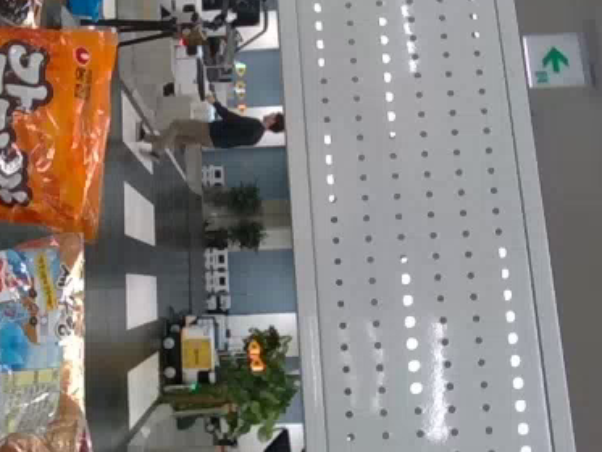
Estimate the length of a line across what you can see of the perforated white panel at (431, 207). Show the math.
Real size ≈ 18.8 cm
Opposite edges: (293, 222), (540, 197)
Size in the image = √((540 − 293)² + (222 − 197)²) = 248 px
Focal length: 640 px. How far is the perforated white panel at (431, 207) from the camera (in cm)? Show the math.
Depth = focal length × real size ÷ size in the image = 640 × 18.8 ÷ 248 = 48.5 cm
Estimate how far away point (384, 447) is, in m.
0.453
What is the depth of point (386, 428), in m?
0.456
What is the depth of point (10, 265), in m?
0.445
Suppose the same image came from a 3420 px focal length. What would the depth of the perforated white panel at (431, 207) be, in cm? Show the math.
Depth = focal length × real size ÷ size in the image = 3420 × 18.8 ÷ 248 = 259.3 cm
